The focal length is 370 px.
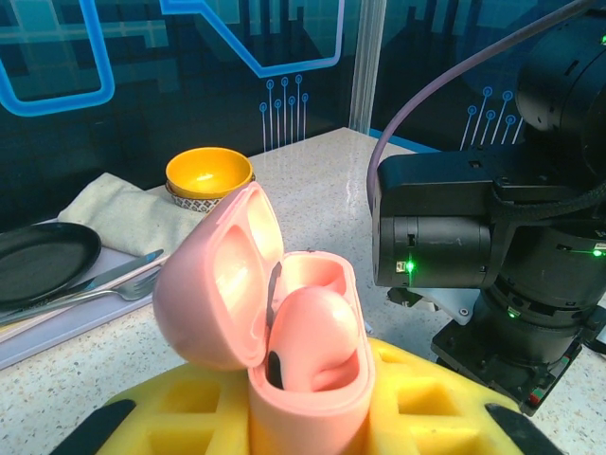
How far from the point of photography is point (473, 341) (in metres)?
0.241

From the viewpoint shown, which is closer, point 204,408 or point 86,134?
point 204,408

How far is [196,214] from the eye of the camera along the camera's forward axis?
458 mm

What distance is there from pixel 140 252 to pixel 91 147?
192 mm

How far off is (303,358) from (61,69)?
1.789ft

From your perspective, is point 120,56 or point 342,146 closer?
point 120,56

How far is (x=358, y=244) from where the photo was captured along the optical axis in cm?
48.8

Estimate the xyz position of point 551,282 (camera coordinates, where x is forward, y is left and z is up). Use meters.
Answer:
(0.184, -0.125, -0.028)

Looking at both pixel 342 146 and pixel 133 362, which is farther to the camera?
pixel 342 146

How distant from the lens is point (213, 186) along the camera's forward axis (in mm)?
524

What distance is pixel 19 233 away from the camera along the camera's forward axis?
17.37 inches

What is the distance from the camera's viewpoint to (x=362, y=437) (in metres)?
0.058

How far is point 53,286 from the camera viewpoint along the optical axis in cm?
38.0

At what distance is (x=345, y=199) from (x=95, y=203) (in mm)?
358

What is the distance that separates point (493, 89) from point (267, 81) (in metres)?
0.417

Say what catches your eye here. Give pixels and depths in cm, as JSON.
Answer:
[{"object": "open pink rounded charging case", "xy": [284, 322], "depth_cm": 5.9}]

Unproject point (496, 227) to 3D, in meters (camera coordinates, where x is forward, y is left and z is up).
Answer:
(0.171, -0.090, 0.000)

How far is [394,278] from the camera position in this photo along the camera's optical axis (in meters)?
0.186
